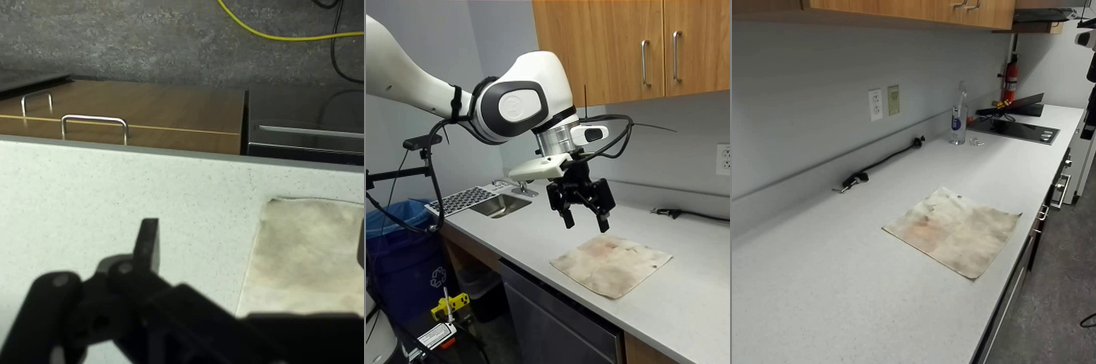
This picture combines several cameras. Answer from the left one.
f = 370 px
The point at (91, 217) — depth (inches)? No need to be exact.
Roughly 20 inches from the viewpoint.
The point at (23, 178) — depth (inches)? No need to be exact.
Roughly 20 inches from the viewpoint.
The point at (350, 335) — depth (inches)? No need to be exact.
Roughly 3 inches from the viewpoint.
The floor at pixel (114, 40) — depth (inches)? No need to be exact.
Roughly 50 inches from the viewpoint.
The point at (346, 129) — depth (inches)? No need to be exact.
Roughly 23 inches from the viewpoint.
